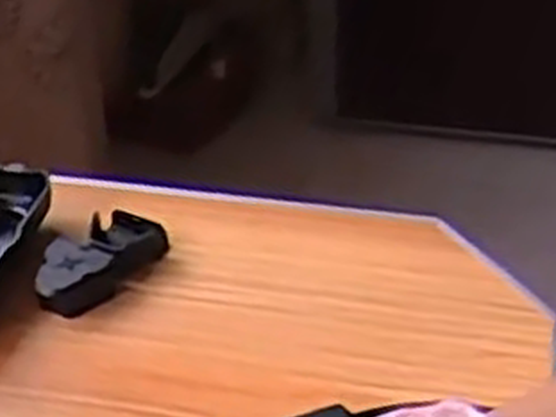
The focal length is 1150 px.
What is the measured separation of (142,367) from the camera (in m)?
0.52

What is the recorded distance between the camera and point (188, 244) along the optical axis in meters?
0.60

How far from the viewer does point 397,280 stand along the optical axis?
57.2cm

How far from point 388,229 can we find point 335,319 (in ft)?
0.24

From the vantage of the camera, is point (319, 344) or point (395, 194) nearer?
point (319, 344)

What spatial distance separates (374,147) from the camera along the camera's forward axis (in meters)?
2.13

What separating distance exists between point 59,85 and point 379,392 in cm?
124.5

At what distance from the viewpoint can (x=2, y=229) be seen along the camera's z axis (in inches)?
24.27

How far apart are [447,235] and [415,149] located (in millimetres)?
1476

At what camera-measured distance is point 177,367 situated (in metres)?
0.53

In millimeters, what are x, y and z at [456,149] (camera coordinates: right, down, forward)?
(307, -102, 2022)

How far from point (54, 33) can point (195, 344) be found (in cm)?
111.9

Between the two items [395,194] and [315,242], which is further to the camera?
[395,194]

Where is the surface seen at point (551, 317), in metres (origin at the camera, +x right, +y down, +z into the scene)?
(0.125, 0.050, 0.539)

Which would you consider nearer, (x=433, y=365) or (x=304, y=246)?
(x=433, y=365)

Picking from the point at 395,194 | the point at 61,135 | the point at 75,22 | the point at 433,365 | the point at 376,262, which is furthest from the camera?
the point at 395,194

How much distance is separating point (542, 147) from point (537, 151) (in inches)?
1.43

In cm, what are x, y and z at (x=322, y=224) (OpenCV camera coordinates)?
(2.3, 0.8, 60.5)

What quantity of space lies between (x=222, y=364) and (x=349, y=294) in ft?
0.25

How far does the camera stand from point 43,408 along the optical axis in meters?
0.51

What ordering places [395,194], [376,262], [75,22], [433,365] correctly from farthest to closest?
1. [395,194]
2. [75,22]
3. [376,262]
4. [433,365]

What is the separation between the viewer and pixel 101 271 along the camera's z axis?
1.834 ft

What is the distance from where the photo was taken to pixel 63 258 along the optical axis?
56.2 centimetres
